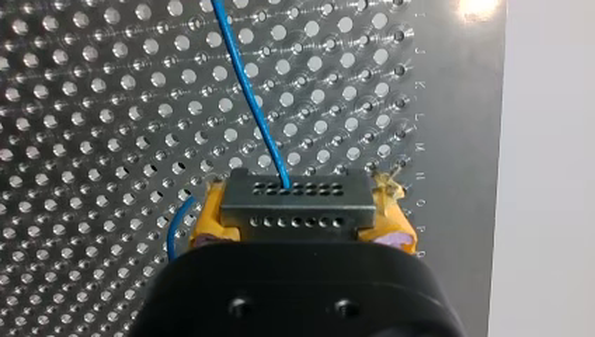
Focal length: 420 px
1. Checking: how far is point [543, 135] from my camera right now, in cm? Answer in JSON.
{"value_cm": 28}
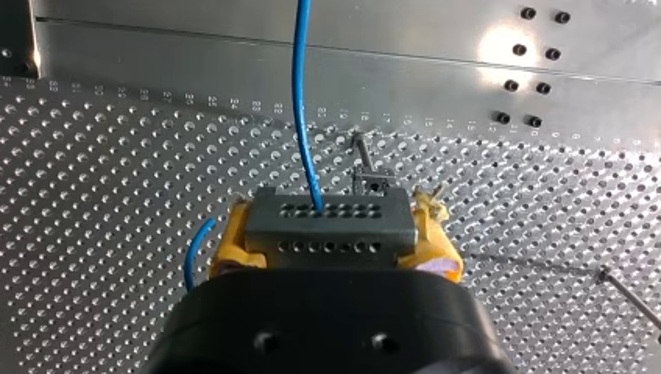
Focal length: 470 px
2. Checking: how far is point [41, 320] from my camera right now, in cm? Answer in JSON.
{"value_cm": 51}
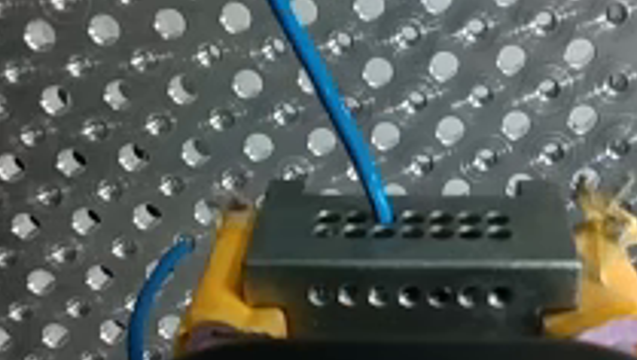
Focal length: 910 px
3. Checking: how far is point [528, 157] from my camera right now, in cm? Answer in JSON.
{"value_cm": 28}
